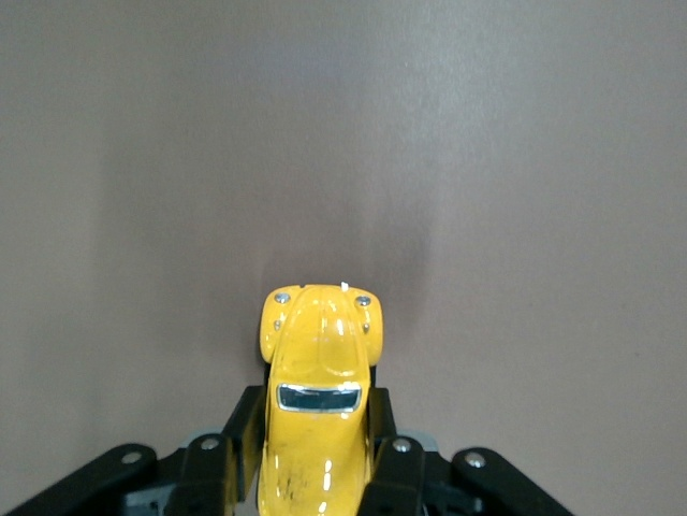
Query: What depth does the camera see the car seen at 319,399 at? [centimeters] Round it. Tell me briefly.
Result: That's 14cm.
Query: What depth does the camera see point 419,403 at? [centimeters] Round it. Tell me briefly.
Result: That's 18cm.
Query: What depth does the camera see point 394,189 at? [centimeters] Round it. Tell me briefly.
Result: That's 18cm.
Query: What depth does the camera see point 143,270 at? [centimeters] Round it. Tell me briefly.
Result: That's 17cm.
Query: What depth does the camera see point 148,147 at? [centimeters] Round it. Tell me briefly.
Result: That's 17cm.
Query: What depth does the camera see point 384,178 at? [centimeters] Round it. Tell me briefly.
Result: That's 18cm.
